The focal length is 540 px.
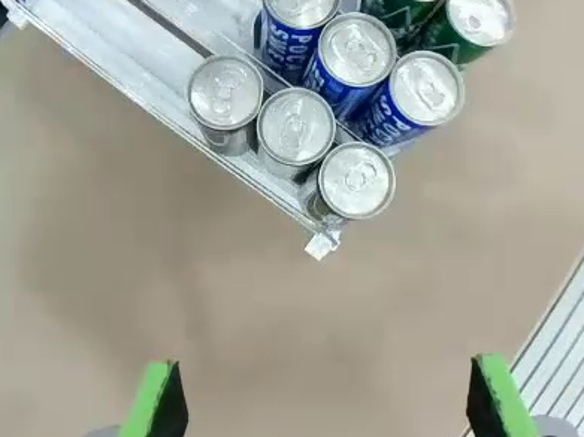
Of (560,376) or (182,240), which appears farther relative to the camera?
(560,376)

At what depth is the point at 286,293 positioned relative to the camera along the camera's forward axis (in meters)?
0.47

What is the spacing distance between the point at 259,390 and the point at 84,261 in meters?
0.19

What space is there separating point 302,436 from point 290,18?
0.36 metres

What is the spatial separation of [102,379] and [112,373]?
1.2 centimetres

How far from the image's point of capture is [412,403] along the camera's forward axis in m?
0.48

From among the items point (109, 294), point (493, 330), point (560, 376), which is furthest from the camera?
point (560, 376)

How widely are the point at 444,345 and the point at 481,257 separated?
0.09 metres

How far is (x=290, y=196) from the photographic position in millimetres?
461

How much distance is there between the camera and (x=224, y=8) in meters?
0.47

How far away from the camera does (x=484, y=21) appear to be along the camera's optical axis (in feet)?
1.13

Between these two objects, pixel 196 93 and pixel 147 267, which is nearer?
pixel 196 93

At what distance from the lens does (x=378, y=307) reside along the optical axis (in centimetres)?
48.0

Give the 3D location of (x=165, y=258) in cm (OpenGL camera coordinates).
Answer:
(-11.2, -3.6, -46.4)

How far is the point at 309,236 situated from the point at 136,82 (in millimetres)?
208

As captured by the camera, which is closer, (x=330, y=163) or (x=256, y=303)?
(x=330, y=163)

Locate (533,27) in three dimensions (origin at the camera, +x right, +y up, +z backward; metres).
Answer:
(0.252, 0.201, -0.500)

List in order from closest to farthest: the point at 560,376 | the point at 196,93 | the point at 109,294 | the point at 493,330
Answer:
the point at 196,93 → the point at 109,294 → the point at 493,330 → the point at 560,376

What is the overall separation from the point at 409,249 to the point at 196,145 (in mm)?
214

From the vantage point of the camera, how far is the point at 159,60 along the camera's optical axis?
46.2 centimetres

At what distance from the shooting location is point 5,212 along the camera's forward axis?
17.78 inches

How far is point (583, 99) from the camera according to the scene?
0.50m

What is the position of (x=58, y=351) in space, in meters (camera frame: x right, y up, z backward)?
(-0.215, -0.122, -0.453)
